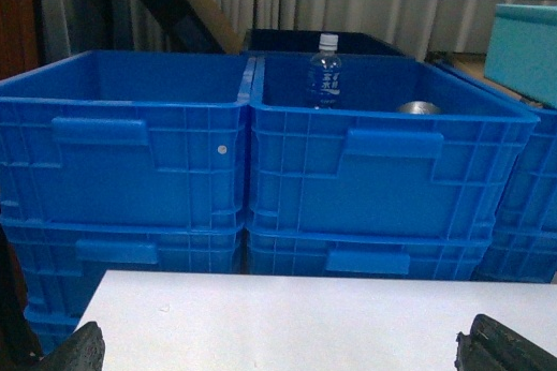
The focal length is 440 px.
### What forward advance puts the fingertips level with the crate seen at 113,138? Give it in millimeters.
388 millimeters

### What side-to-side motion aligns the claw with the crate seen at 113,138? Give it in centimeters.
left by 15.2 centimeters

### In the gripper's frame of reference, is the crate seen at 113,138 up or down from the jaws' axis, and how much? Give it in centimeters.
down by 7.5 centimeters

